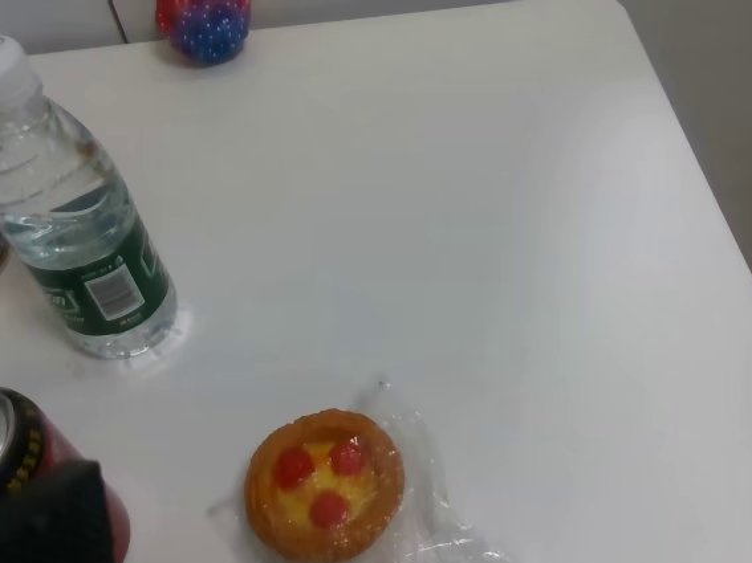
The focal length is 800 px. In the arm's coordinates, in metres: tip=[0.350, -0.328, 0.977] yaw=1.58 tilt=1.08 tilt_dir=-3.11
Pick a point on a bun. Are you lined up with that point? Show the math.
Bun: at (322, 488)
Where the gripper would land if it went straight down: below the picture
Error right in the picture ≈ -0.061 m
Error up in the picture ≈ 0.125 m
Picture right, in the arm's axes = (cos(yaw), sin(yaw)) = (cos(1.58), sin(1.58)) = (-0.009, 1.000)
Picture up, in the arm's axes = (-sin(yaw), cos(yaw)) = (-1.000, -0.009)
Move = error right · picture right + error up · picture up = -0.061 · (-0.009, 1.000) + 0.125 · (-1.000, -0.009) = (-0.124, -0.062) m
New position = tip + move = (0.350, -0.328) + (-0.124, -0.062) = (0.226, -0.390) m
Distance to move = √((-0.124)² + (-0.062)²) = 0.139 m
Lined up (within 0.02 m)? 0.139 ≥ 0.02, so no
